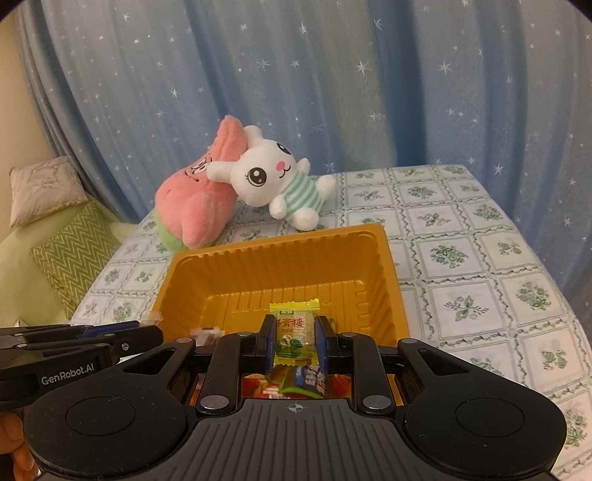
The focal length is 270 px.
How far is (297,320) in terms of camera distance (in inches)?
5.51

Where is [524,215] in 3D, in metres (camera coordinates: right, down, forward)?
(0.609, -0.108, 0.545)

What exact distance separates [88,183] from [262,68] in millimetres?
1082

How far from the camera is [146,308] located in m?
0.391

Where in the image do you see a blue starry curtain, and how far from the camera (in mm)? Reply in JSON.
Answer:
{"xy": [333, 74], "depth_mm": 477}

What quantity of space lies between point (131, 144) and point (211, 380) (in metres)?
1.138

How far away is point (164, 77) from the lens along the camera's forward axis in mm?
627

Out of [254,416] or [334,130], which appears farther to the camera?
[334,130]

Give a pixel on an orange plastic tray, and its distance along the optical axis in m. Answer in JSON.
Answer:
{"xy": [281, 255], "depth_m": 0.329}

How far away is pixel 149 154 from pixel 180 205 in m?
0.678

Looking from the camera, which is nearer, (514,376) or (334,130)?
(514,376)

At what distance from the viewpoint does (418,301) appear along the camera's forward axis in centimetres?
29.7

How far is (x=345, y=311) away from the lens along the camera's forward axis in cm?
31.1

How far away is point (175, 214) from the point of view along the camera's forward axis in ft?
1.304

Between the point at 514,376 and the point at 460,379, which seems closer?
the point at 460,379

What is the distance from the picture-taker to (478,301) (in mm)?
272

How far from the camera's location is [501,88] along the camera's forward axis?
1.307 ft

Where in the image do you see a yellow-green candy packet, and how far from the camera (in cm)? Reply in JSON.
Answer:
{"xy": [295, 329], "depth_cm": 13.5}

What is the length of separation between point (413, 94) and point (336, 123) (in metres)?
0.194

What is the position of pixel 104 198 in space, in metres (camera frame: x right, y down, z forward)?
(-0.954, -0.285, 1.121)
